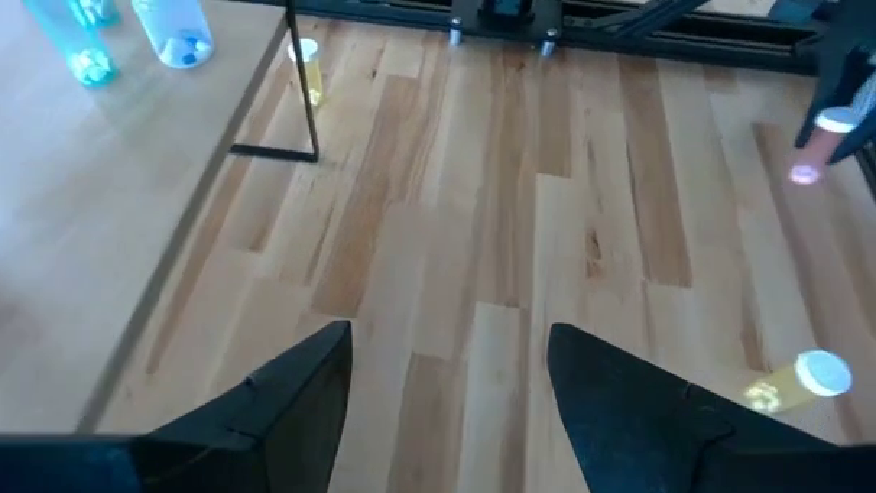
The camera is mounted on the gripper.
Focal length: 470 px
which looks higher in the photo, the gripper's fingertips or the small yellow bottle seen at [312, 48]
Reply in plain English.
In the photo, the small yellow bottle seen at [312, 48] appears higher than the gripper's fingertips.
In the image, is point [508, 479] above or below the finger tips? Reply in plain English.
Point [508, 479] appears below the finger tips in the image.
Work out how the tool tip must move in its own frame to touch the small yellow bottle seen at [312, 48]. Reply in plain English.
Travel 10.8cm to the left, 9.6cm up and 37.8cm forward.
